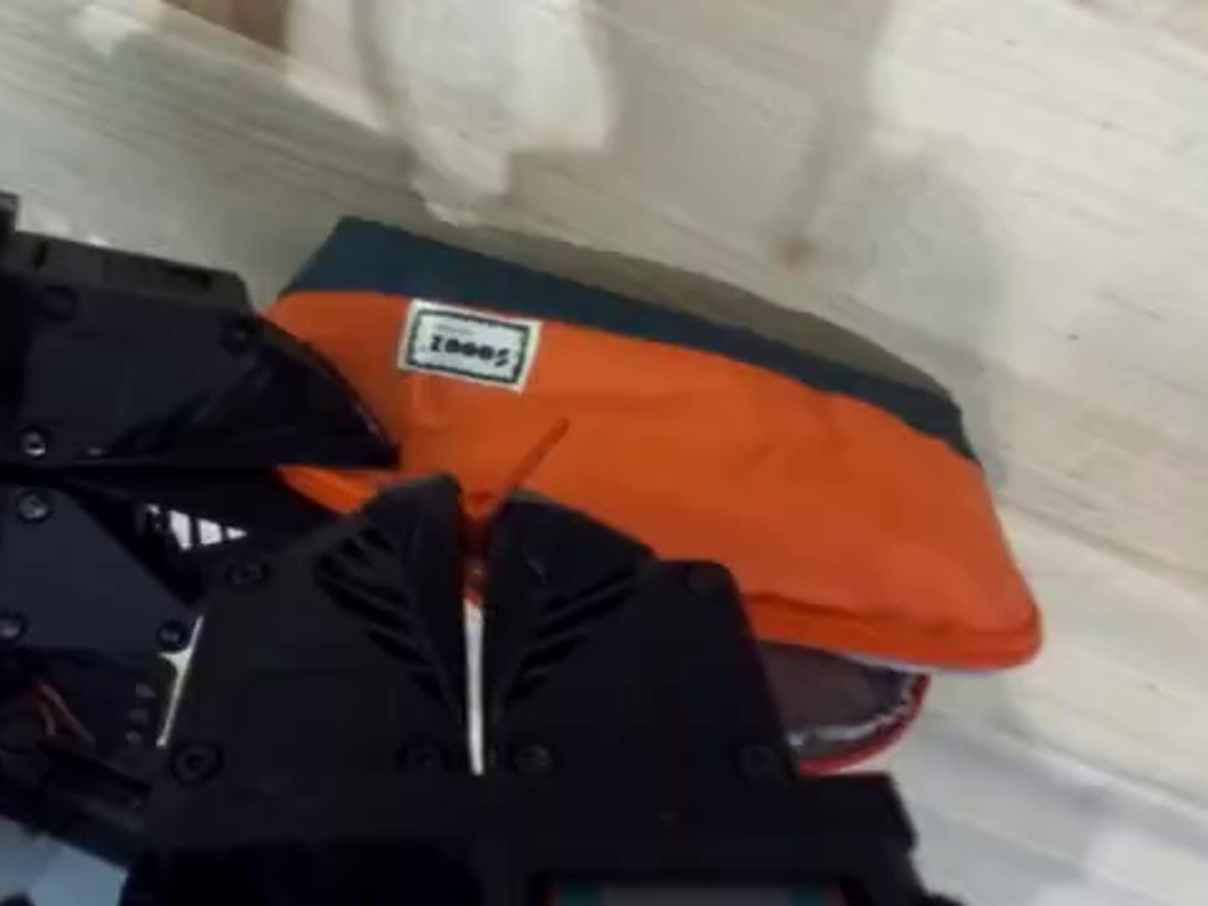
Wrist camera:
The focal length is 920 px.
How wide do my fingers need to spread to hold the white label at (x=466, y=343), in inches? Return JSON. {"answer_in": 0.7}
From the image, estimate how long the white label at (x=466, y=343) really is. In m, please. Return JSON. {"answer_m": 0.036}
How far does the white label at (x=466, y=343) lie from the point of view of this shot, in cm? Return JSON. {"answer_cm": 25.4}
